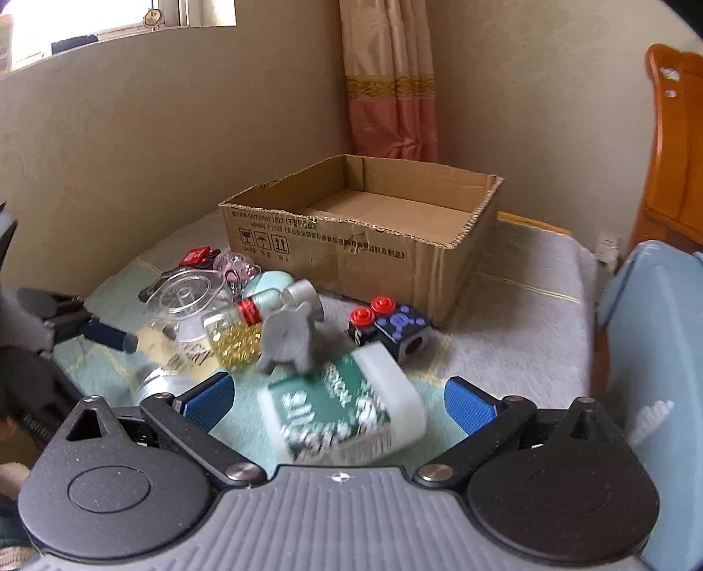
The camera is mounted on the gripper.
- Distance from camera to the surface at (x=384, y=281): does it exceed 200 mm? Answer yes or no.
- yes
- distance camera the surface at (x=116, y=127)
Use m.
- ~0.37 m
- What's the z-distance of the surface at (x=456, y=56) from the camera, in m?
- ~0.80 m
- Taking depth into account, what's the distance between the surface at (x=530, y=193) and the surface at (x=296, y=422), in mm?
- ~1106 mm
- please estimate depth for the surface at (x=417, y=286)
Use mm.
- ~249 mm
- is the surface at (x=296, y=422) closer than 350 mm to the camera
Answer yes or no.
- yes
